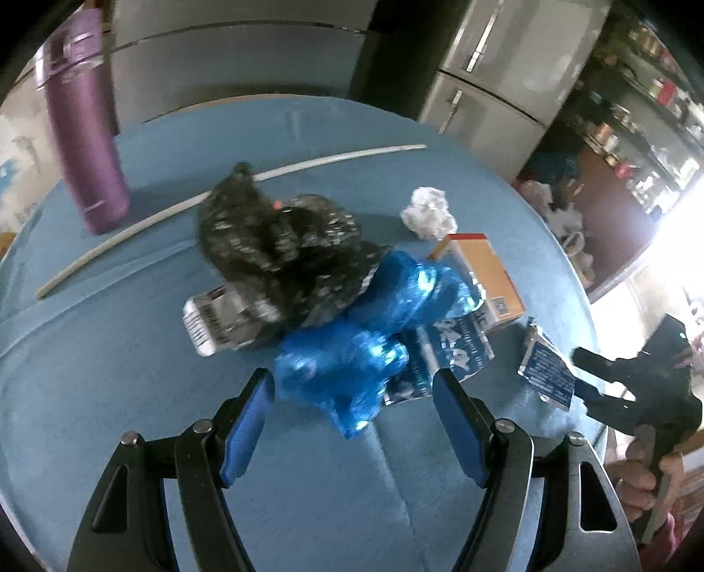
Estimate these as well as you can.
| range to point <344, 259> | 0.130 m. |
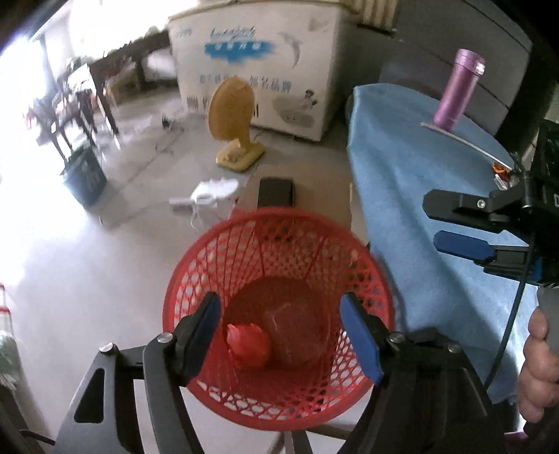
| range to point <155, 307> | 0.692 m. |
